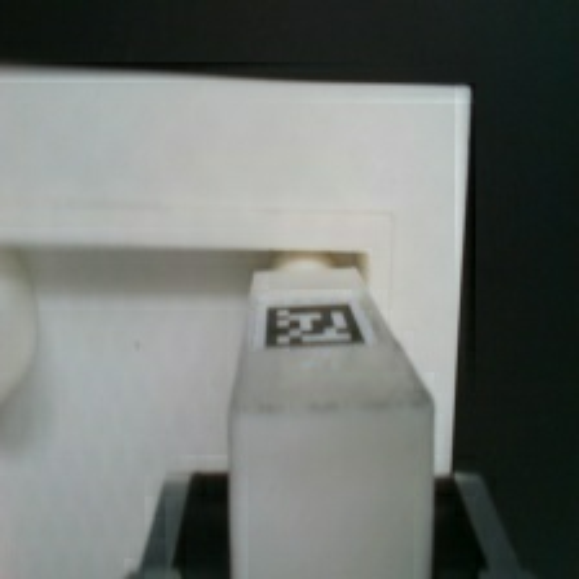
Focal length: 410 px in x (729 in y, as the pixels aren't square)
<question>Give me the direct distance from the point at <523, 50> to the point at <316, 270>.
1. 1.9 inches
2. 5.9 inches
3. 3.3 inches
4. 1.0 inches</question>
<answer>3. 3.3 inches</answer>
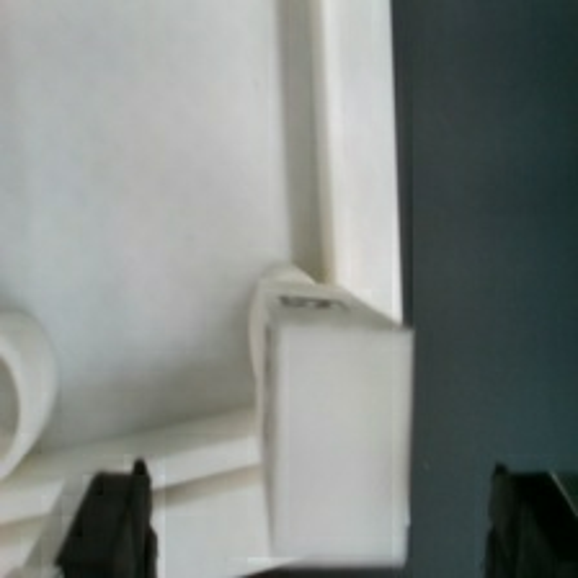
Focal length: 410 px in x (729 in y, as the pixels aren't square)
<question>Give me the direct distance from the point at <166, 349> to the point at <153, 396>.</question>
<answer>0.5 inches.</answer>
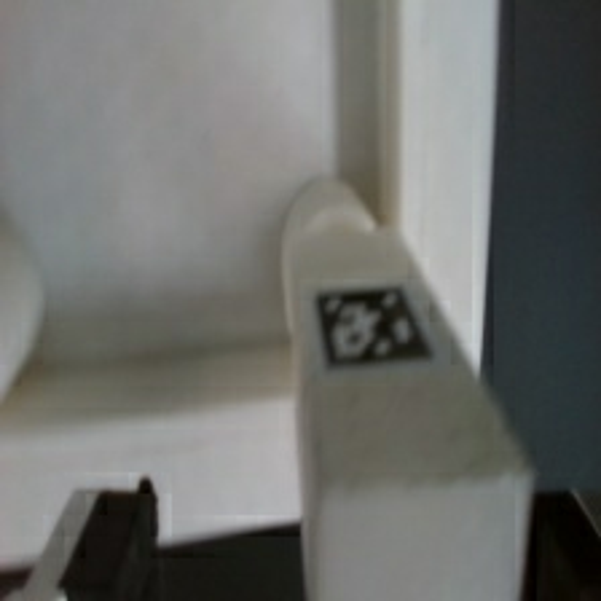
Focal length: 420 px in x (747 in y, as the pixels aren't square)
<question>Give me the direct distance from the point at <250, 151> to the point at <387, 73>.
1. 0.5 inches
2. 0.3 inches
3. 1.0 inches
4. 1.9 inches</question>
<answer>4. 1.9 inches</answer>
